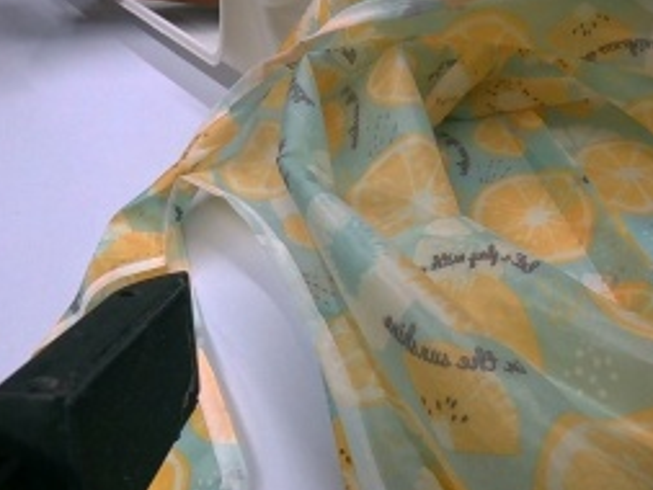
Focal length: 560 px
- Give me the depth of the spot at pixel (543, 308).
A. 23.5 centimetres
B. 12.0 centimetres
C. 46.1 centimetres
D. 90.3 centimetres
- B
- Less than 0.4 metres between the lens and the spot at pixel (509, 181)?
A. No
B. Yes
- B
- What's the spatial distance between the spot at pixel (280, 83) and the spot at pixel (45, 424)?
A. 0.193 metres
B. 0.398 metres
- A
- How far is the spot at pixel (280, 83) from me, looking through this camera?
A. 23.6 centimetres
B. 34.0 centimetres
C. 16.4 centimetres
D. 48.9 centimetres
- A
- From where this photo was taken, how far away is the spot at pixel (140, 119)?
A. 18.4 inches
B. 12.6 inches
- B
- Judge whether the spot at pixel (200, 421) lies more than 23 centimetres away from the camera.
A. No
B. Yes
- A
